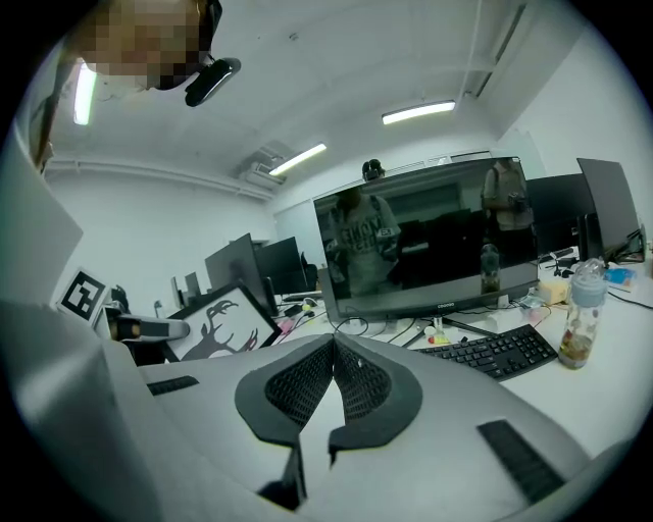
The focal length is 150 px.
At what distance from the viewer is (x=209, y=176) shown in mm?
2137

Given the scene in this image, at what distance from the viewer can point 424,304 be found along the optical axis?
0.361 metres

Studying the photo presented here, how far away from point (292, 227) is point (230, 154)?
7.023ft

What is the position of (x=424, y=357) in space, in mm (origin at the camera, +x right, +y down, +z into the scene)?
(48, 51, 66)

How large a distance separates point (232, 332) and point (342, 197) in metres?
0.403

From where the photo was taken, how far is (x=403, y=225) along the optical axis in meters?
0.357

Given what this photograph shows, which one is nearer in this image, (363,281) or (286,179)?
(363,281)

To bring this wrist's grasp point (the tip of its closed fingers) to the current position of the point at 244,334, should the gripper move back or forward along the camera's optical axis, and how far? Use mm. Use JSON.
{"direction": "forward", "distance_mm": 143}

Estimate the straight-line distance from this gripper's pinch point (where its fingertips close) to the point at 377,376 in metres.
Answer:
0.053

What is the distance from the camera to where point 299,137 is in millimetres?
2632

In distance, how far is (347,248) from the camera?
16.41 inches

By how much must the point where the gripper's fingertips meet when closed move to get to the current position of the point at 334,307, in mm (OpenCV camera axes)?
(13, 141, 508)

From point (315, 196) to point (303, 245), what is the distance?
3.833 feet

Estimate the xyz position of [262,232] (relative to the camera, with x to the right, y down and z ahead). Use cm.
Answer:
(-178.0, -68.8, 369.1)

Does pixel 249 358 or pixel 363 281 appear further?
pixel 363 281

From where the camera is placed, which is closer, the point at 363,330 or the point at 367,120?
the point at 363,330

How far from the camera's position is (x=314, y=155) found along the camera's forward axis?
10.309 feet

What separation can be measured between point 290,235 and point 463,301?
376.3cm

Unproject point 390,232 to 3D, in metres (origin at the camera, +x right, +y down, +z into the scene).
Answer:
(0.144, -0.068, 0.370)

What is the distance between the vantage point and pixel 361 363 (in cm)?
7.3

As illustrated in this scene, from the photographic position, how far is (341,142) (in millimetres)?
2846

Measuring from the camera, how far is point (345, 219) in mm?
407

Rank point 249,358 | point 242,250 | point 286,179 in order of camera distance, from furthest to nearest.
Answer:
1. point 286,179
2. point 242,250
3. point 249,358

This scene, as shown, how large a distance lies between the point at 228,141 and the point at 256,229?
2.049 metres

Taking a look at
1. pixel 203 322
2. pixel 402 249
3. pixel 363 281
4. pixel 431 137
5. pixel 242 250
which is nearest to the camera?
pixel 203 322

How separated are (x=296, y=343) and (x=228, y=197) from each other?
394.5 centimetres

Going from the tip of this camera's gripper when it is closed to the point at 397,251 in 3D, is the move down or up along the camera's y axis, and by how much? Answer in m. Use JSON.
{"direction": "up", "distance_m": 0.075}
